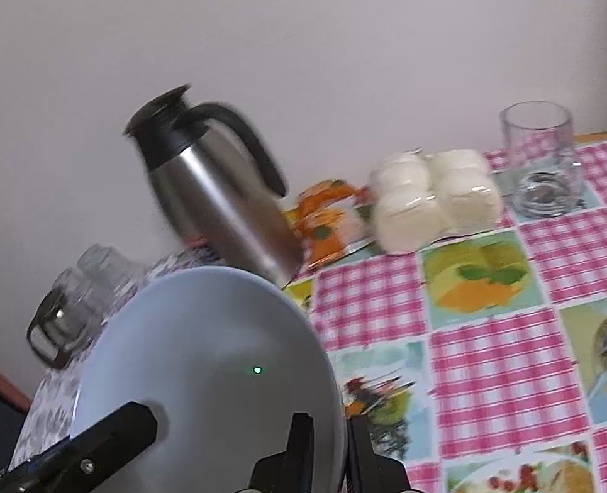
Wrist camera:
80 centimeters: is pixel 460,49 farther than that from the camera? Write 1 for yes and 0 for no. 0
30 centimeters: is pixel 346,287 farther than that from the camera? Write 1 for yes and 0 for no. 1
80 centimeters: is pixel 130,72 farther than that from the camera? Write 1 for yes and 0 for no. 0
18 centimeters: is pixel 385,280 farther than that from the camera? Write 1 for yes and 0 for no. 1
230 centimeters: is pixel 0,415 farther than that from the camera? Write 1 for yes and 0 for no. 0
